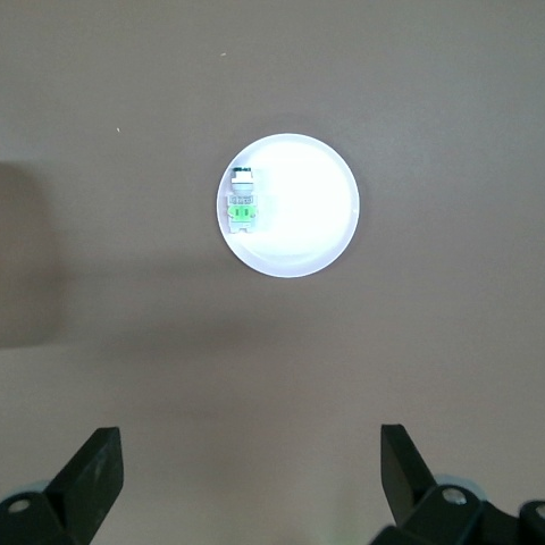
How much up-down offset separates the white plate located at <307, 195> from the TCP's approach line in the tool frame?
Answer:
up 0.11 meters
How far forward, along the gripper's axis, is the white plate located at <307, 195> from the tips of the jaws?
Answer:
0.43 meters
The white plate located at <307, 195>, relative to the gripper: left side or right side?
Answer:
right
